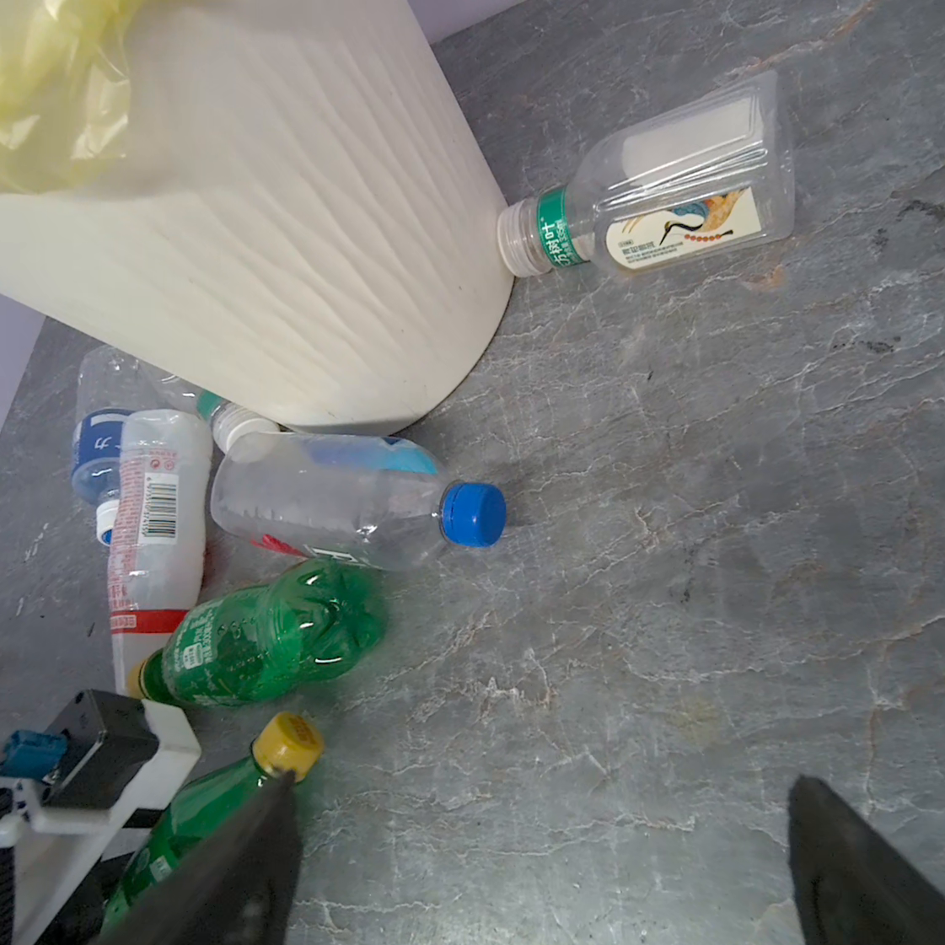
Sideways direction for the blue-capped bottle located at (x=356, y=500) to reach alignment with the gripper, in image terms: right.
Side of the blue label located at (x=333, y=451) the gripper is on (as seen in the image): right
